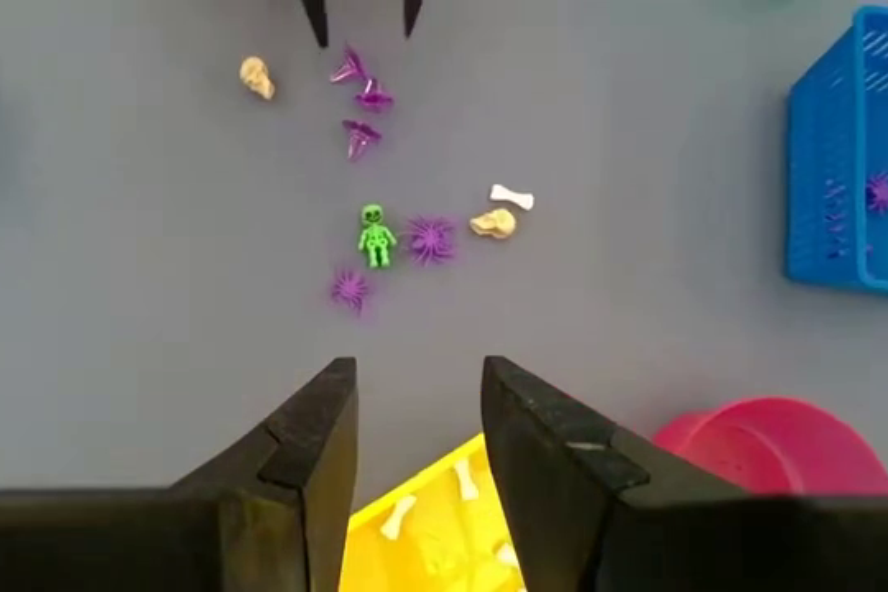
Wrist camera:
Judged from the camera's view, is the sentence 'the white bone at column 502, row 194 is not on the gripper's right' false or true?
false
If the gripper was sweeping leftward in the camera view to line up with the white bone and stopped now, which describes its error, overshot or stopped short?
overshot
